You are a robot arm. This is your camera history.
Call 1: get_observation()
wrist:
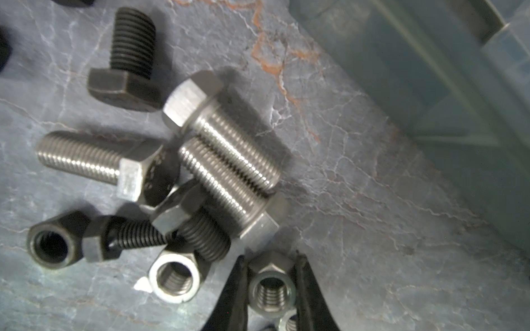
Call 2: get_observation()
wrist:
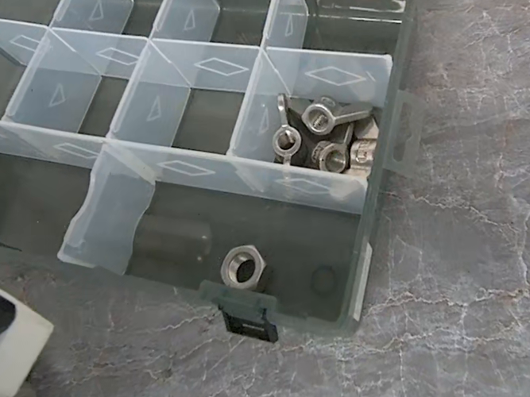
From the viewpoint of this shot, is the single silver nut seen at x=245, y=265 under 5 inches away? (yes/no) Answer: No
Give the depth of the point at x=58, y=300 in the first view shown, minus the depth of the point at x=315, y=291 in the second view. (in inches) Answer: -7.6 inches
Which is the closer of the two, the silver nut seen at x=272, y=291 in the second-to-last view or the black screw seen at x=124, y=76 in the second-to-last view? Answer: The black screw
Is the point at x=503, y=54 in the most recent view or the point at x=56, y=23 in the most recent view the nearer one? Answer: The point at x=503, y=54 in the most recent view
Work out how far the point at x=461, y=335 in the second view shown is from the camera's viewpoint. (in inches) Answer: ~10.5 inches
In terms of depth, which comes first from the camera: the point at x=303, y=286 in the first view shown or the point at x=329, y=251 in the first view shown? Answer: The point at x=303, y=286 in the first view shown
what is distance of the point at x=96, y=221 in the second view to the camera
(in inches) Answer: ~12.1 inches
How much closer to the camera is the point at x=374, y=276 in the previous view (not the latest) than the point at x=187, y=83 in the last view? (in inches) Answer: 10.1 inches
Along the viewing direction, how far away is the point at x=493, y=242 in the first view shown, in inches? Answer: ~4.0 inches
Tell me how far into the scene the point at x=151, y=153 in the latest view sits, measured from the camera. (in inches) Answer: ~11.7 inches
